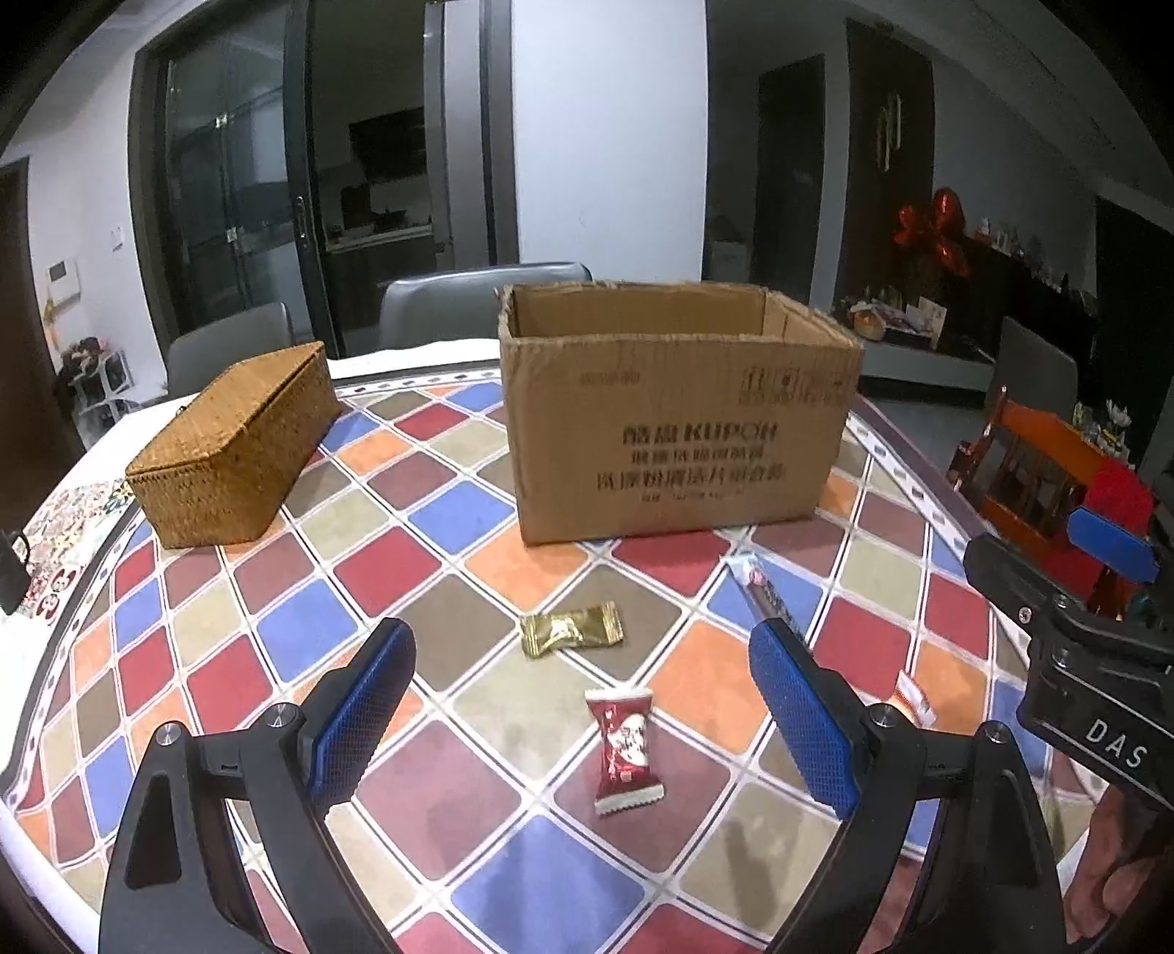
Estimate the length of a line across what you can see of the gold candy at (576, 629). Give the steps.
Real size ≈ 6.1 cm
Edge pixels: (519, 640), (621, 622)
Apparent size = √((621 - 519)² + (640 - 622)²) = 104 px
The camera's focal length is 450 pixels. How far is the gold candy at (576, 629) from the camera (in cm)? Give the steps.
Depth = focal length × real size / apparent size = 450 × 6.1 / 104 = 26.4 cm
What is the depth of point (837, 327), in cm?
26.8
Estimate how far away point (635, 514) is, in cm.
30.7
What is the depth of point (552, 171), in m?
1.082
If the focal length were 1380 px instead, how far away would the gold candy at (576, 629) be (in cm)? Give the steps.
Depth = focal length × real size / apparent size = 1380 × 6.1 / 104 = 80.9 cm
